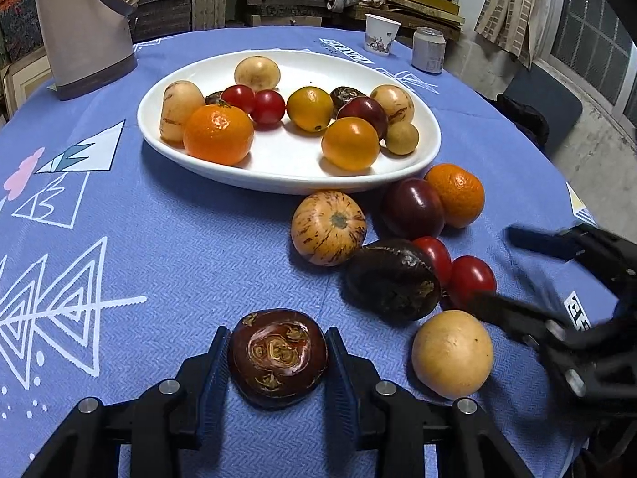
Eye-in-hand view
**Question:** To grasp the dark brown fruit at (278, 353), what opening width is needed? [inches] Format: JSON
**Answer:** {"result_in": 1.6}

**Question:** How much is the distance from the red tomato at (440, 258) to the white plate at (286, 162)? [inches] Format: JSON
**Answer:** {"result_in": 4.7}

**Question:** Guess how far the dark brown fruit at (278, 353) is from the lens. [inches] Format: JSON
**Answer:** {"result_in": 4.1}

